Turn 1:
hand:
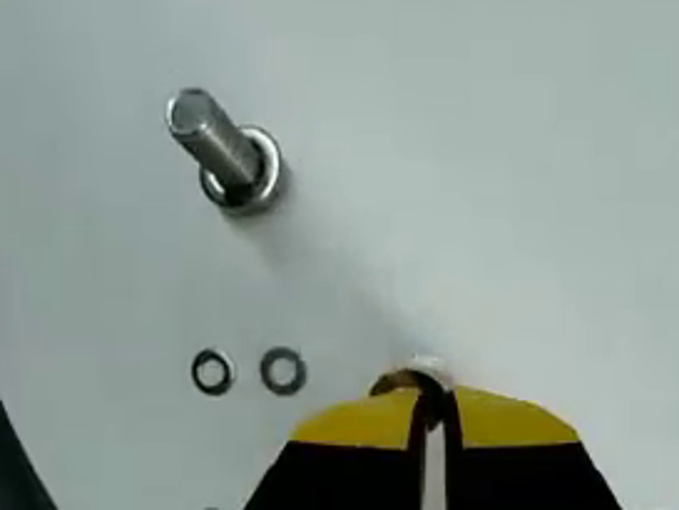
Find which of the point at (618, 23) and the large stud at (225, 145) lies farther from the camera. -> The point at (618, 23), it's more distant.
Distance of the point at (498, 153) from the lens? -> Roughly 214 mm from the viewpoint.
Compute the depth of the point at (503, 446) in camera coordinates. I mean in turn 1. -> Depth: 83 mm.
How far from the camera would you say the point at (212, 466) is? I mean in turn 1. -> Its depth is about 209 mm.
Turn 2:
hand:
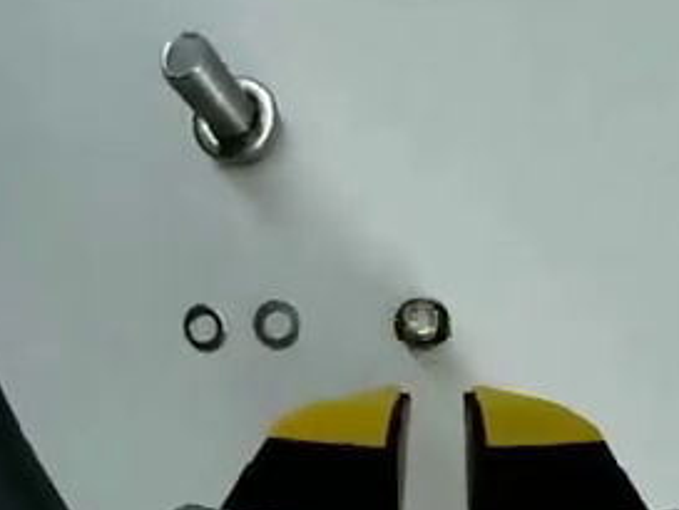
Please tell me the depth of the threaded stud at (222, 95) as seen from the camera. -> Roughly 178 mm.
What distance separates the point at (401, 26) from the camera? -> About 221 mm.
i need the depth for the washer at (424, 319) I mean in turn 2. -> 196 mm.
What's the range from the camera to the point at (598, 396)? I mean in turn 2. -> 181 mm from the camera.
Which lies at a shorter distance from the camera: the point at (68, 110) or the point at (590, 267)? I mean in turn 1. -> It's the point at (590, 267).
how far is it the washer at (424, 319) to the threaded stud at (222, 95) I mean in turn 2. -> Roughly 110 mm.
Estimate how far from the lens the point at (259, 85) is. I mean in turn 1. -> It's 243 mm away.
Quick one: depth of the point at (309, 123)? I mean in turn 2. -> Maybe 220 mm.
